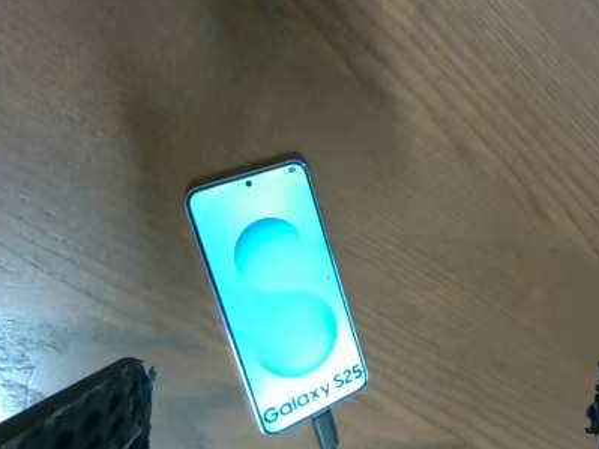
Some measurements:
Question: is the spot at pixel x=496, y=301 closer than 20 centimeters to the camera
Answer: no

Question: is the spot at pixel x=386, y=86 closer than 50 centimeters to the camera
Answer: yes

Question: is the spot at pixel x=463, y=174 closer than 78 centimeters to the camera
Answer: yes

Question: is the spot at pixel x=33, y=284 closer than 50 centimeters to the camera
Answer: yes

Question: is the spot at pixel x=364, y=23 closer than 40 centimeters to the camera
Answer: yes

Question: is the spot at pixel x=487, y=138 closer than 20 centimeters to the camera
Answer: no

